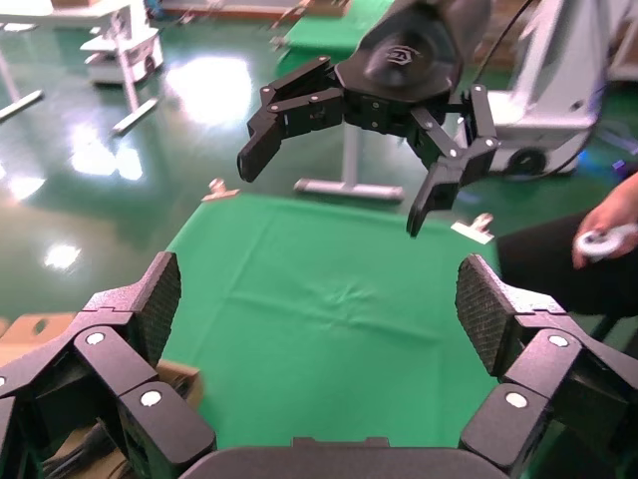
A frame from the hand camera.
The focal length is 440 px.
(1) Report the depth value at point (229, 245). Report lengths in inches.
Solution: 31.7 in
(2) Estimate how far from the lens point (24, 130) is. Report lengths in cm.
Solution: 273.3 cm
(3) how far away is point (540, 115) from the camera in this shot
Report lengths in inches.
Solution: 84.4 in
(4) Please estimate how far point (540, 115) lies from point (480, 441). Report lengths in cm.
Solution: 239.6 cm
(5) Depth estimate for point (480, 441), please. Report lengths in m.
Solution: 0.076 m
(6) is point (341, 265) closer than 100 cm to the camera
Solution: yes
